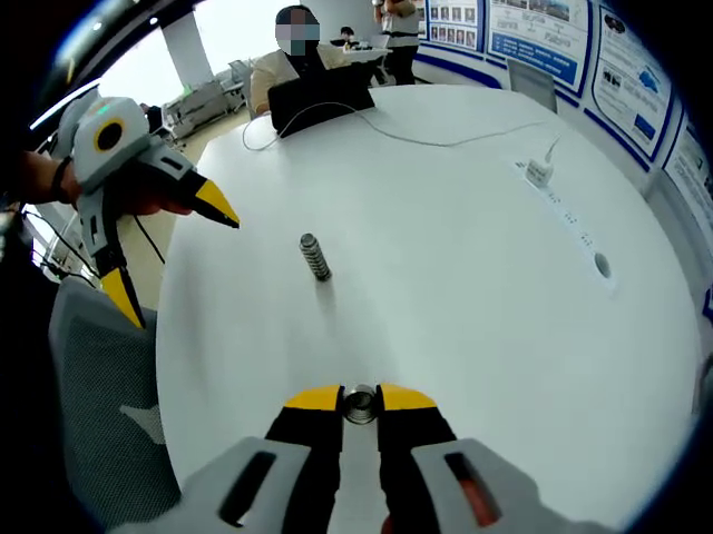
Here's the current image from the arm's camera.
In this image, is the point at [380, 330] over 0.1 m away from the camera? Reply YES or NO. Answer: YES
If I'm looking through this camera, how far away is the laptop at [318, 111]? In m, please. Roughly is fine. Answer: It's about 0.40 m away.
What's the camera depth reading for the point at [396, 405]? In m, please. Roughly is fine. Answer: The point at [396, 405] sits about 0.08 m away.
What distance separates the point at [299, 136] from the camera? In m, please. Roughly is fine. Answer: 0.39 m or so.
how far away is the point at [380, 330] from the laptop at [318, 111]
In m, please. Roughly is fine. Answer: I get 0.45 m.
